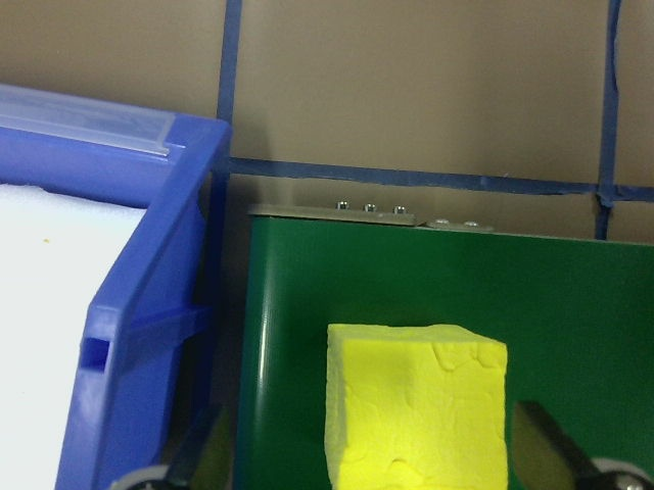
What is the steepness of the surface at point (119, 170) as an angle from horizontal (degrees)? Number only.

62

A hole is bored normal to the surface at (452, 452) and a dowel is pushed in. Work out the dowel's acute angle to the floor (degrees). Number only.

80

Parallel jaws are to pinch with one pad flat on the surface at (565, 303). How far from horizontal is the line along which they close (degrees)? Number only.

89

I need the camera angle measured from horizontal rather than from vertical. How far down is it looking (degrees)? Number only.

88

